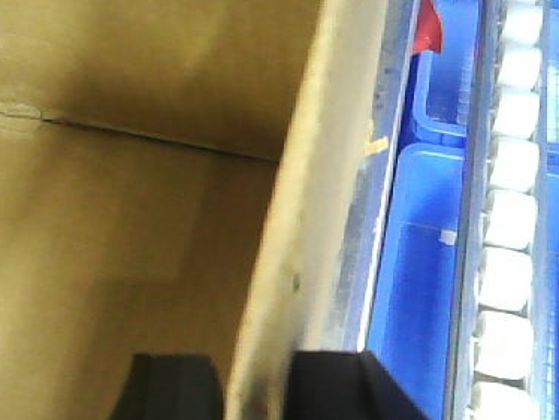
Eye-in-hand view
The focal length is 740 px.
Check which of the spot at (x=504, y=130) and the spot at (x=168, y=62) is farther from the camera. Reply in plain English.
In terms of distance to the camera, between the spot at (x=504, y=130) and the spot at (x=168, y=62) the larger belongs to the spot at (x=504, y=130).
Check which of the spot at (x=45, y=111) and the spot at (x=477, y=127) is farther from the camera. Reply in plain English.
In terms of distance to the camera, between the spot at (x=45, y=111) and the spot at (x=477, y=127) the larger belongs to the spot at (x=477, y=127).
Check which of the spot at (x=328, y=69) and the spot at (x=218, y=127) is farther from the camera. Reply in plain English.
In terms of distance to the camera, between the spot at (x=328, y=69) and the spot at (x=218, y=127) the larger belongs to the spot at (x=218, y=127).
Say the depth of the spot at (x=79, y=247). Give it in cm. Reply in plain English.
The camera depth at the spot at (x=79, y=247) is 31 centimeters.
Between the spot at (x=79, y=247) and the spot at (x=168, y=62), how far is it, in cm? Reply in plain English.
Measured point to point, the spot at (x=168, y=62) and the spot at (x=79, y=247) are 9 centimeters apart.
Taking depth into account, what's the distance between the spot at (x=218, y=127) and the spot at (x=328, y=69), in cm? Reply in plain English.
Taking depth into account, the spot at (x=218, y=127) and the spot at (x=328, y=69) are 20 centimeters apart.
